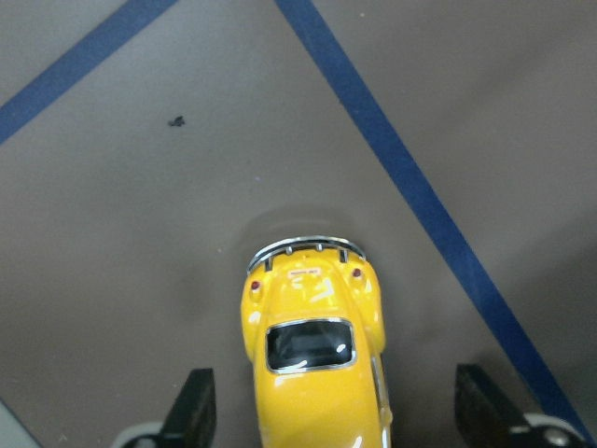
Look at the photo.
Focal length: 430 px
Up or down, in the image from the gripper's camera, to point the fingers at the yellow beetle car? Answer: up
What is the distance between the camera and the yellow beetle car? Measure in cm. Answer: 13.1
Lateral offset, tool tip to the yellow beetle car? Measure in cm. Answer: left: 0.8
